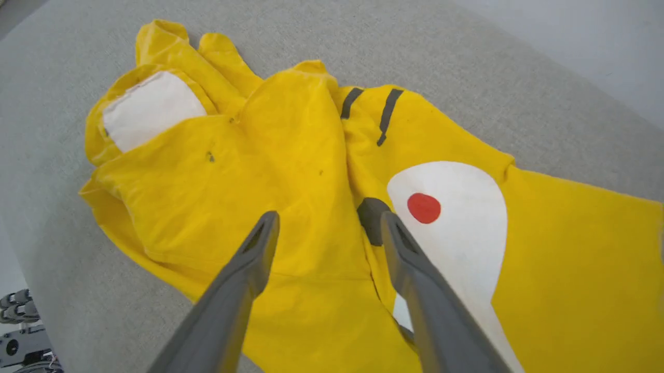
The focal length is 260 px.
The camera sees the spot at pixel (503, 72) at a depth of 23.1 centimeters.
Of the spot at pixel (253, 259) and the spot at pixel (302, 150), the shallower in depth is the spot at pixel (253, 259).
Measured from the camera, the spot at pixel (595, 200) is 17.1 centimeters away.
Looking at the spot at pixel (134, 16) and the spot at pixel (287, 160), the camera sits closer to the spot at pixel (287, 160).
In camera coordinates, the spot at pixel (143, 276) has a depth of 17.9 centimeters.
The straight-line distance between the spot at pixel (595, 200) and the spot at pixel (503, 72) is 13.2 centimeters.
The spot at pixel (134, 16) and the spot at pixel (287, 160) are 25.7 centimeters apart.
